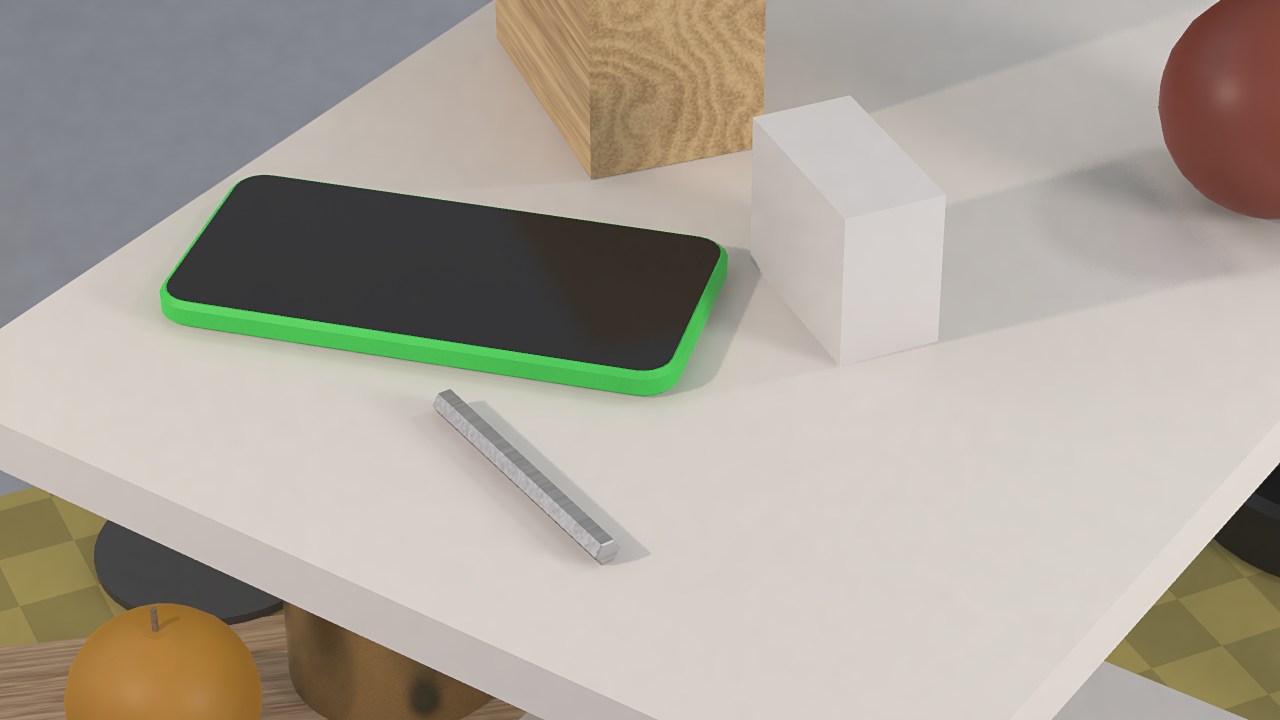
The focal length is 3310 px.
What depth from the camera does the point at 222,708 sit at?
3.924ft

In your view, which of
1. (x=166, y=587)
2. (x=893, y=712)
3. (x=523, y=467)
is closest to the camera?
(x=893, y=712)

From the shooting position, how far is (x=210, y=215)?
958 mm

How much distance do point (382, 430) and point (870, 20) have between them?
0.26 m

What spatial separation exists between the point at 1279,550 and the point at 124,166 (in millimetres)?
1709

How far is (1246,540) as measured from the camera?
1.33 metres

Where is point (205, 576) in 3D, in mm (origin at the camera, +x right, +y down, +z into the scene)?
(-174, 87, 1329)

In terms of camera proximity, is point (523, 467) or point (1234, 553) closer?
point (523, 467)

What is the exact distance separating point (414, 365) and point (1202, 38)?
0.24 m

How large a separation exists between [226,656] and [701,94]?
344mm

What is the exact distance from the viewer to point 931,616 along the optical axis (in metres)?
0.81

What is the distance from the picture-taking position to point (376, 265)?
36.25 inches

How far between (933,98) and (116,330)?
264mm

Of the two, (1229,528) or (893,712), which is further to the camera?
(1229,528)

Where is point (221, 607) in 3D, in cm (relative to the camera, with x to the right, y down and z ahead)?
(-16.6, 9.8, 131.3)

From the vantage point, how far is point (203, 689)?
1.19 m

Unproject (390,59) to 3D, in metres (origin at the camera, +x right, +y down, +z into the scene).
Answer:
(-0.227, -0.273, 3.012)

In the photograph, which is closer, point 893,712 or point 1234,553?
point 893,712

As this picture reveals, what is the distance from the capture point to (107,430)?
2.858 ft

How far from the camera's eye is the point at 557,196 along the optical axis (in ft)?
3.17

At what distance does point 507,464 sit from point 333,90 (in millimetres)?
2148

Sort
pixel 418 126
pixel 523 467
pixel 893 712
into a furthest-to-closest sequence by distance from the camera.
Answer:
pixel 418 126, pixel 523 467, pixel 893 712

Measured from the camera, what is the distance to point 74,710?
120.2 centimetres
